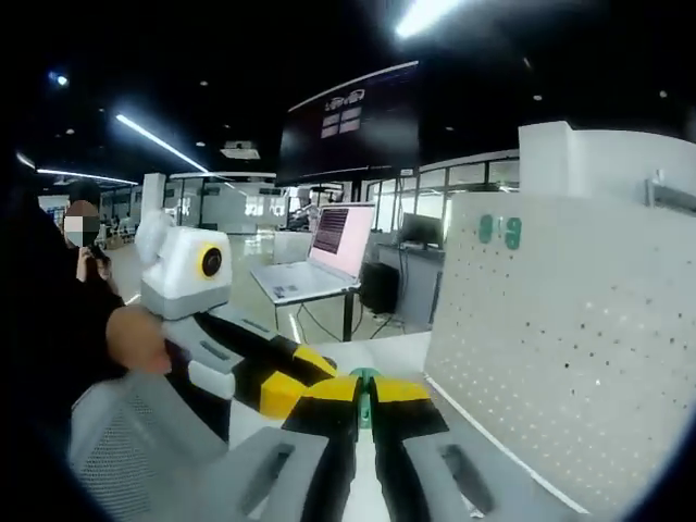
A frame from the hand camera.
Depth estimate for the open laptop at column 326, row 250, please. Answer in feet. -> Roughly 2.7 ft
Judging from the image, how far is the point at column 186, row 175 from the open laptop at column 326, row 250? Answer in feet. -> Roughly 21.1 ft
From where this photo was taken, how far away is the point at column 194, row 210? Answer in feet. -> Roughly 15.7 ft
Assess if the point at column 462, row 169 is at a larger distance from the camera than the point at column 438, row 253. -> Yes
